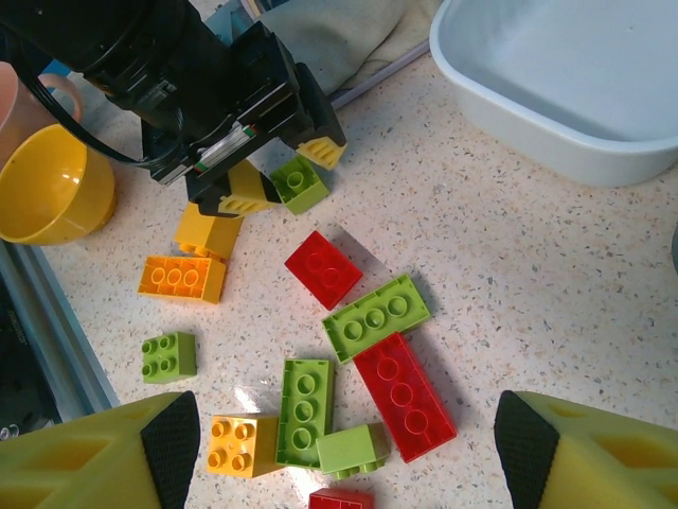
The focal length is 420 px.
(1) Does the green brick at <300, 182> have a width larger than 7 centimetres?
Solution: No.
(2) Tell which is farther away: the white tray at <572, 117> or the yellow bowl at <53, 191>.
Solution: yellow bowl
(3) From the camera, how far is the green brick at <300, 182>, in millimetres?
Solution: 298
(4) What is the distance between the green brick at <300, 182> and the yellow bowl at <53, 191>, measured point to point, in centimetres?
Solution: 26.5
